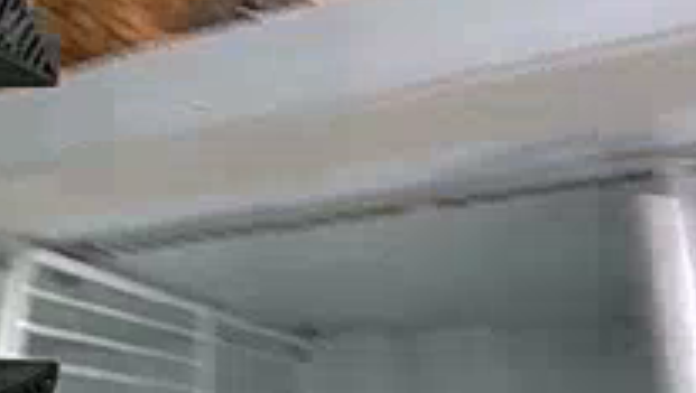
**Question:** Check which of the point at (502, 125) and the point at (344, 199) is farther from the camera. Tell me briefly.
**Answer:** Looks like the point at (344, 199).

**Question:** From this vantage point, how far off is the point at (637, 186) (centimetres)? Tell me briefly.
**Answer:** I'd say 29.2 centimetres.

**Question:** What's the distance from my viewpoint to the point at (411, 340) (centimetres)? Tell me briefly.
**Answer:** Around 60.3 centimetres.

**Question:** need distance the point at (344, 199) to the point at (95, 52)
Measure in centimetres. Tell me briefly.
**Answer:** roughly 85.4 centimetres

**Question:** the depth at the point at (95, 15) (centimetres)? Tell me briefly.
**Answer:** Approximately 105.7 centimetres.

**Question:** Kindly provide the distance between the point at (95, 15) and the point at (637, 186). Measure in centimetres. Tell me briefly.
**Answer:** About 94.2 centimetres apart.

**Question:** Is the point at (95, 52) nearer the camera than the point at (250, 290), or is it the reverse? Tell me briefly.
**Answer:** Going with the point at (250, 290).

